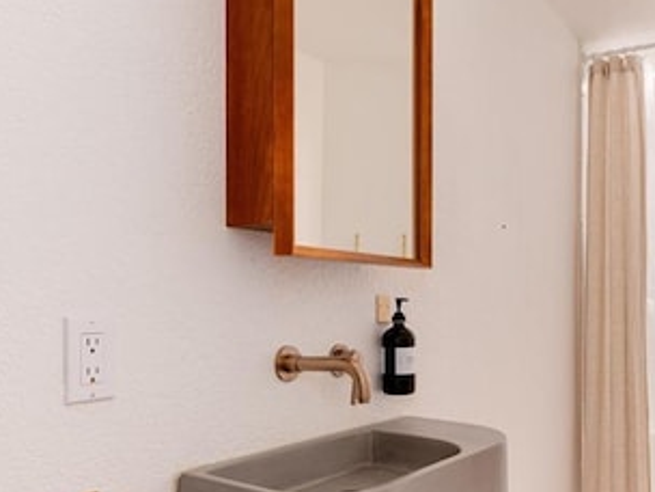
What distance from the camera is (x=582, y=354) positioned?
8.67 feet

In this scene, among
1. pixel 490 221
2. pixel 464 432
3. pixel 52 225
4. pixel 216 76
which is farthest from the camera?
pixel 490 221

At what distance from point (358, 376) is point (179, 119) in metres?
0.54

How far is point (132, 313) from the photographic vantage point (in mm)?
1066

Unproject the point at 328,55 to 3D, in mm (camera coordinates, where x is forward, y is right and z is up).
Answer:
(1358, 12, 360)

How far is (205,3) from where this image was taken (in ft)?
3.98

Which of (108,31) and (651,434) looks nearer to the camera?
(108,31)

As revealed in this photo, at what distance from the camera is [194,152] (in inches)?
46.2

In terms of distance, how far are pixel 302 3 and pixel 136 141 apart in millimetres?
416

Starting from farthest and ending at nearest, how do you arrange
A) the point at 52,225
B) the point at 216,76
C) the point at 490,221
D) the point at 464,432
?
the point at 490,221
the point at 464,432
the point at 216,76
the point at 52,225

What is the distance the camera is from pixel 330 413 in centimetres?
141

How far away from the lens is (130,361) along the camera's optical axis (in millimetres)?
1059

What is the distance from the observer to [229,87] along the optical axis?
1.23m

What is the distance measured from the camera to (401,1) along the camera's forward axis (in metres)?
1.58

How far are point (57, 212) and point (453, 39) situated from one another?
1.29m

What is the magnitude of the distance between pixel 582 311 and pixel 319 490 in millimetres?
1750

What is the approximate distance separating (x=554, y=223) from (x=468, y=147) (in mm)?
751

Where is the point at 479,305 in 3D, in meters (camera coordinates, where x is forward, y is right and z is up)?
(1.96, 0.45, -0.18)

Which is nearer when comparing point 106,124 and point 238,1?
point 106,124

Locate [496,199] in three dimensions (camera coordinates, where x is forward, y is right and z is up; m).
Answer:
(2.10, 0.54, 0.14)

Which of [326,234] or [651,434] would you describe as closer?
[326,234]

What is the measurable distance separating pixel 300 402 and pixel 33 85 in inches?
27.9

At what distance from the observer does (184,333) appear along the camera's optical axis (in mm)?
1135
